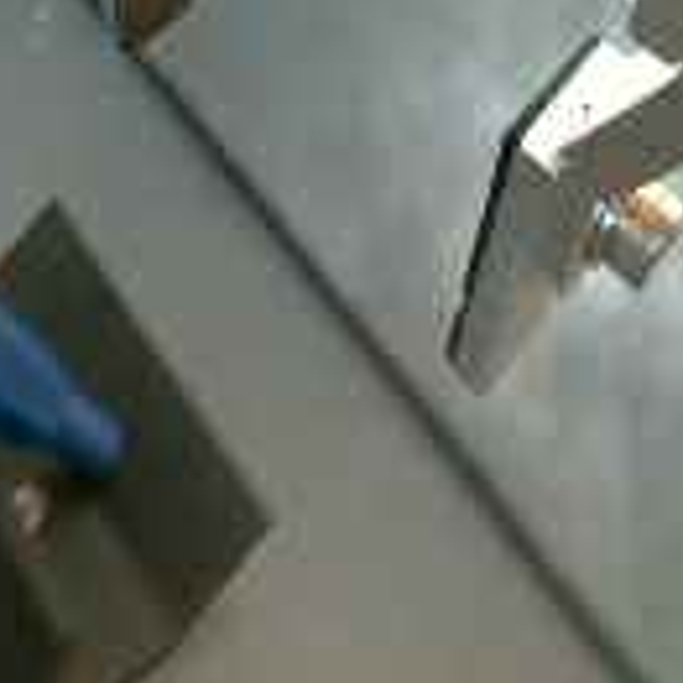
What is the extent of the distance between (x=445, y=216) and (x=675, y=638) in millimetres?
173

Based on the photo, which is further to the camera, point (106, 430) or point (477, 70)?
point (477, 70)

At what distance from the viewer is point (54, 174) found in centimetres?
35.8

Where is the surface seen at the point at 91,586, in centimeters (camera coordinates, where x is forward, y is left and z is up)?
(23.8, 7.5, -5.5)

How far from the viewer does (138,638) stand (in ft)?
0.775

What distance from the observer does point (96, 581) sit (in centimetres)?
23.9

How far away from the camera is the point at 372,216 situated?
416 millimetres

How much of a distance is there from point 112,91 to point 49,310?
0.180 m

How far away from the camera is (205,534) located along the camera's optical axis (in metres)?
0.248

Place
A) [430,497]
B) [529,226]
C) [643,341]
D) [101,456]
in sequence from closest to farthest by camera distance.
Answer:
1. [529,226]
2. [101,456]
3. [430,497]
4. [643,341]

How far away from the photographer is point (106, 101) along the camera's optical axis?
416 millimetres

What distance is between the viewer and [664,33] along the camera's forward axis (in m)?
0.094

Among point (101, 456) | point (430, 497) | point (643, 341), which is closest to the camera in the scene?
point (101, 456)

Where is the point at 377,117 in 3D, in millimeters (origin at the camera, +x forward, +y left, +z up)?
(430, -18, 88)

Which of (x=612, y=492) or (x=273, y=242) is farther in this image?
(x=273, y=242)

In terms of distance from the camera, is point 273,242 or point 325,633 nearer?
point 325,633

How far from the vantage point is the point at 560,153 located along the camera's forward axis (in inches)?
4.04

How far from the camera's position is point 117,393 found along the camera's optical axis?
26.2cm

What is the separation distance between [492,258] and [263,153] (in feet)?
1.078

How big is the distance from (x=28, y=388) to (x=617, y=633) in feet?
0.870

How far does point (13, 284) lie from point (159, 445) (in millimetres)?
73

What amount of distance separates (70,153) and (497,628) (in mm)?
245

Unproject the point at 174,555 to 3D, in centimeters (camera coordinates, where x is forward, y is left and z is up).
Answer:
(24.8, 5.1, -4.9)
